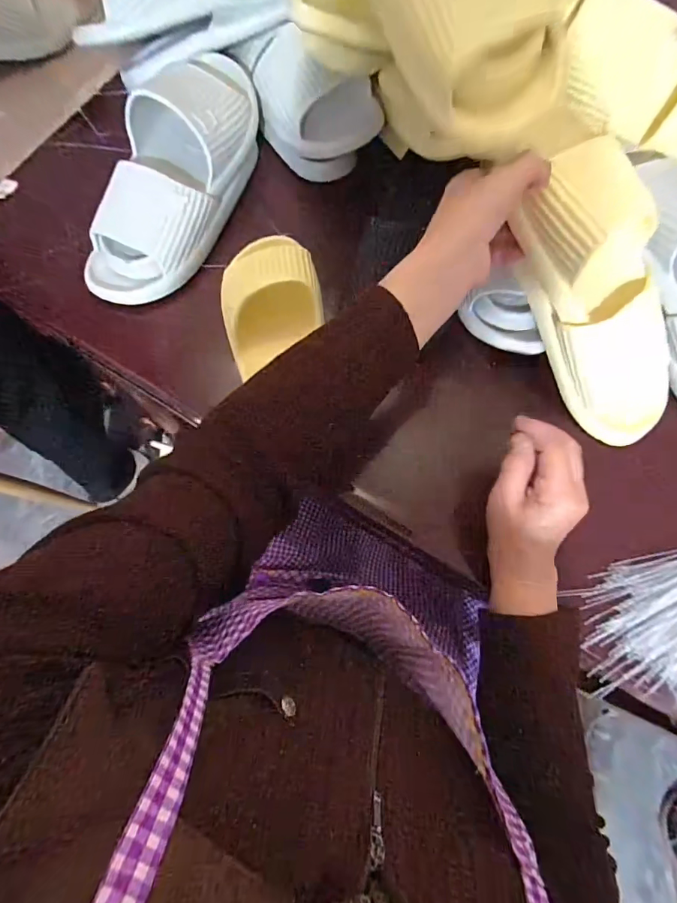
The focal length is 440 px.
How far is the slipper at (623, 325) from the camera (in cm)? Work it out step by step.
Edge pixels: (577, 145), (613, 447)
Real size across the view: about 27.0 cm
Size in the image = sqrt((613 - 577)^2 + (447 - 145)^2) = 304 px
Distance from the camera = focal length * real size / size in the image = 440 * 27.0 / 304 = 39.1 cm
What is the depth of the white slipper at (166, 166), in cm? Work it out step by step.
Edge pixels: (213, 53), (141, 305)
Real size across the view: about 28.2 cm
Size in the image = sqrt((213 - 141)^2 + (305 - 53)^2) = 262 px
Distance from the camera = focal length * real size / size in the image = 440 * 28.2 / 262 = 47.4 cm
